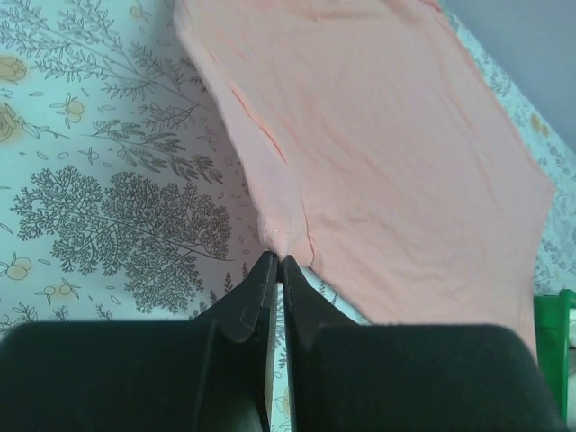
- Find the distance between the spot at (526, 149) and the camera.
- It's about 60.8 centimetres away.
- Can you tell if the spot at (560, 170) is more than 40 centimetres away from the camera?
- Yes
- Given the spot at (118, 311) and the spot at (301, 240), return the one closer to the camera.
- It looks like the spot at (118, 311) is nearer.
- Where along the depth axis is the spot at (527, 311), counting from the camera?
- Roughly 55.0 centimetres from the viewpoint.
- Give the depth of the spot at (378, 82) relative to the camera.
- The camera is 42.5 centimetres from the spot at (378, 82).
